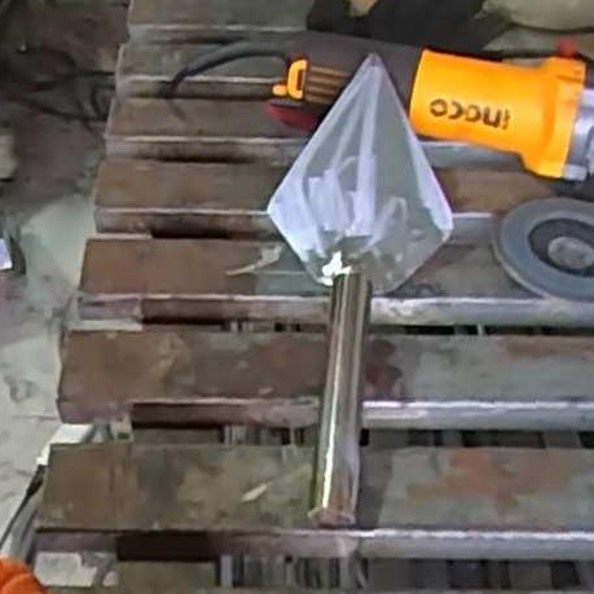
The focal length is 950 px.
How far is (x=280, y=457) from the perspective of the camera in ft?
1.60

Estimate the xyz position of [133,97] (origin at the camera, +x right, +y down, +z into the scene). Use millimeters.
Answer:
(-123, -150, 704)

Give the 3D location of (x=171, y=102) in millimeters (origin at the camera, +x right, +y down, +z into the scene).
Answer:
(-94, -146, 702)

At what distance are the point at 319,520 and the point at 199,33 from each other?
45.0 centimetres

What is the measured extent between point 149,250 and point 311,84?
0.554 ft

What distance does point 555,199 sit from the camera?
627mm

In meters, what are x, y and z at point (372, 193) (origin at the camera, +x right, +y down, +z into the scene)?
(0.046, -0.064, 0.588)

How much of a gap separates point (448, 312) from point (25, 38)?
2.04 meters

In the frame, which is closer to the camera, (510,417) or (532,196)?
(510,417)

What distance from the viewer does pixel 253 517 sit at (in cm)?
46.4

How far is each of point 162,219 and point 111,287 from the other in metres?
0.08

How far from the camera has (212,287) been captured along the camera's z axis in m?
0.57

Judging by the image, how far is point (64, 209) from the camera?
6.281ft

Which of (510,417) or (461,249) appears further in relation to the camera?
(461,249)

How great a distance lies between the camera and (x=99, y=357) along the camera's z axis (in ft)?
1.74

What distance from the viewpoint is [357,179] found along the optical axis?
23.33 inches

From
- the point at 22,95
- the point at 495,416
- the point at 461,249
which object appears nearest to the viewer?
the point at 495,416

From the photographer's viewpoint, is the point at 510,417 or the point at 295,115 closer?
the point at 510,417

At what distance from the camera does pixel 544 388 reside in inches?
20.75

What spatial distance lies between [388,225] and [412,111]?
9.6cm

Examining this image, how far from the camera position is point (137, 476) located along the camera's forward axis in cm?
47.6

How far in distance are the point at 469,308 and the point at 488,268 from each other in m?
0.03

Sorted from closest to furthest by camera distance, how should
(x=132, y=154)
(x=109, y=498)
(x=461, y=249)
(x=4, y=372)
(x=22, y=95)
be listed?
(x=109, y=498) → (x=461, y=249) → (x=132, y=154) → (x=4, y=372) → (x=22, y=95)
